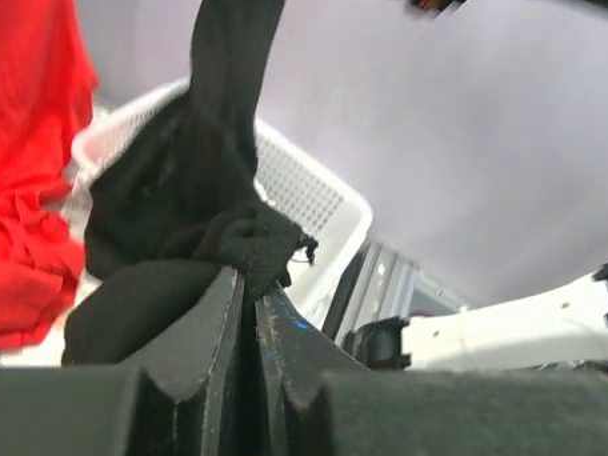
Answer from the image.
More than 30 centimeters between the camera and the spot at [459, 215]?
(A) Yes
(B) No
(A) Yes
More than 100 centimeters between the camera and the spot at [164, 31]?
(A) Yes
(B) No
(B) No
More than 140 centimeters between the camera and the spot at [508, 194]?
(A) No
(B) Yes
(A) No
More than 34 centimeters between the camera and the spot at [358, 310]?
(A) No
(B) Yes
(B) Yes
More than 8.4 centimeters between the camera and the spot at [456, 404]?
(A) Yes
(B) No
(B) No
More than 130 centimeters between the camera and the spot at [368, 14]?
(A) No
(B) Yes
(A) No
